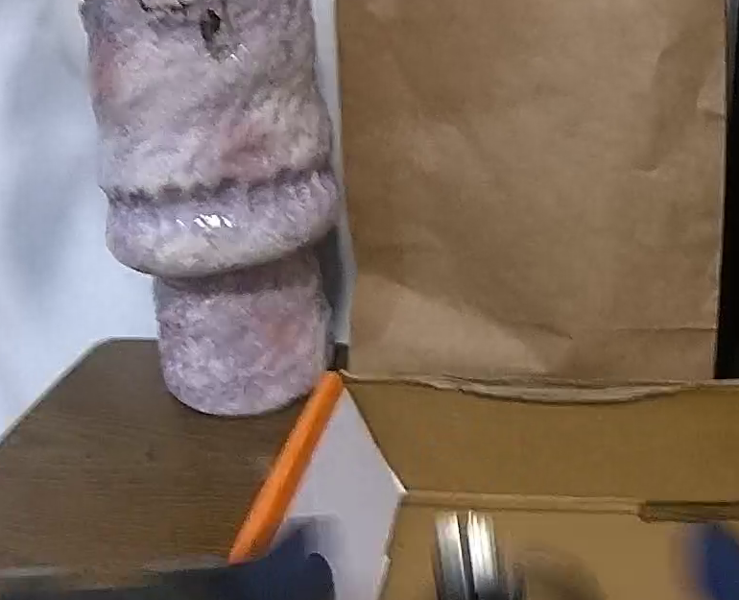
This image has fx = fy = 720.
(1) Please estimate how far the surface at (247, 277) lies from the surface at (405, 223). Use centimeters. Just the number.
Solution: 9.2
(2) Please estimate how far the surface at (447, 479) lies from the surface at (89, 438). Use centimeters. Just the number.
Solution: 22.6
(3) Please estimate how far the surface at (223, 233) lies from the surface at (189, 384). Use centimeters. Just the number.
Solution: 10.6
(4) how much further back is the surface at (247, 277) compared to the surface at (447, 479)
Use centimeters. Just the number.
Solution: 6.7
(5) Depth reading at the surface at (236, 410) in centimeters? Just the number.
Solution: 40.8
(6) What's the z-distance of the surface at (89, 438) from the camera in centimeters? Just the number.
Solution: 40.7
